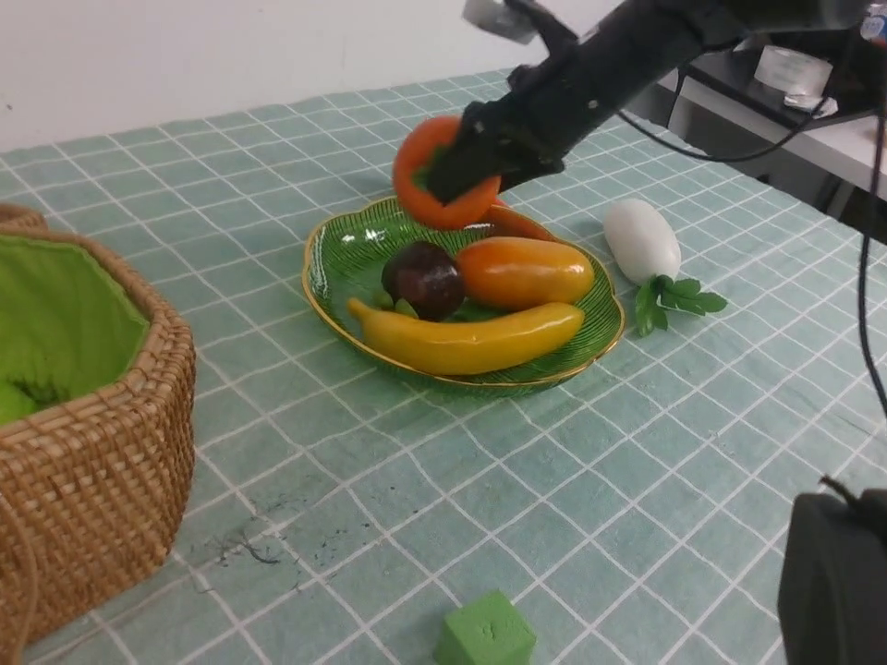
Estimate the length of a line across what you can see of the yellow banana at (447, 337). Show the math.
Actual size ≈ 15.5 cm
Edges: (363, 336), (567, 340)
Apparent size = √((567 − 363)² + (340 − 336)²) = 204 px
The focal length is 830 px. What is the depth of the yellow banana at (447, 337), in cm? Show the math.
Distance = focal length × actual size / apparent size = 830 × 15.5 / 204 = 63.1 cm
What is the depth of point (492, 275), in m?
0.652
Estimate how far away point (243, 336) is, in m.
0.628
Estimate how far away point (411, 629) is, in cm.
46.2
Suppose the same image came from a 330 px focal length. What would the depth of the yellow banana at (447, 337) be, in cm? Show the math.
Distance = focal length × actual size / apparent size = 330 × 15.5 / 204 = 25.1 cm
